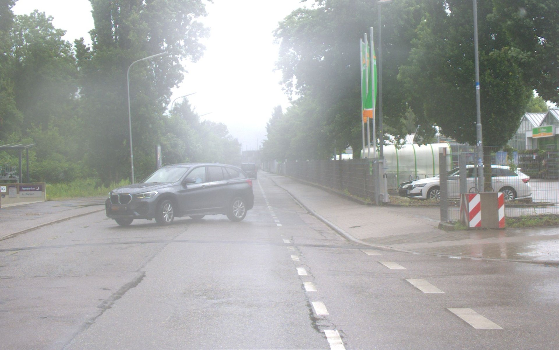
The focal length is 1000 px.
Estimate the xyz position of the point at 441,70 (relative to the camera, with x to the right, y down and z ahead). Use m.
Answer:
(6.08, -3.71, 37.03)

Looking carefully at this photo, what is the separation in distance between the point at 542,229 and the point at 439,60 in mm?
16081

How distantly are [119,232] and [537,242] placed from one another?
8440mm

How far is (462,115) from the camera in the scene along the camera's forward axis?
3545 cm

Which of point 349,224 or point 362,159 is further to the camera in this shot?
point 362,159

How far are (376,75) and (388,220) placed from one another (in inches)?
744

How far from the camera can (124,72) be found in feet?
262

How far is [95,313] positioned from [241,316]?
137 centimetres

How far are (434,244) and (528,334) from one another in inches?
397

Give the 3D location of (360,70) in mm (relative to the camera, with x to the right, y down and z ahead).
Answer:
(4044, -4873, 48481)

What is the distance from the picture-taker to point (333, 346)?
7.92 m

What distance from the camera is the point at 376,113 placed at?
4264 cm

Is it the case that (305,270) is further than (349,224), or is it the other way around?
(349,224)

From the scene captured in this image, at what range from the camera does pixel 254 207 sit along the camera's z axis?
1085 inches

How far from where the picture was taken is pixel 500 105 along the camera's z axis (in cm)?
3481

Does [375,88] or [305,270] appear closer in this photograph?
[305,270]

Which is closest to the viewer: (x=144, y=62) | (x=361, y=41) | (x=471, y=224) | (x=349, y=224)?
(x=471, y=224)

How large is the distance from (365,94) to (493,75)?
14267 millimetres

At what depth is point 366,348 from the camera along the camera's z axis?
25.8 ft

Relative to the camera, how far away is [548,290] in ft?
38.4

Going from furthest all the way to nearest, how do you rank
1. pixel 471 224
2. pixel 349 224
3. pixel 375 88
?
pixel 375 88 > pixel 349 224 > pixel 471 224

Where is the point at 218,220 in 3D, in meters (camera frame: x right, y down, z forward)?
(-1.40, 1.16, 23.65)

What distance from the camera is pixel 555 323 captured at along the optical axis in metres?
9.11
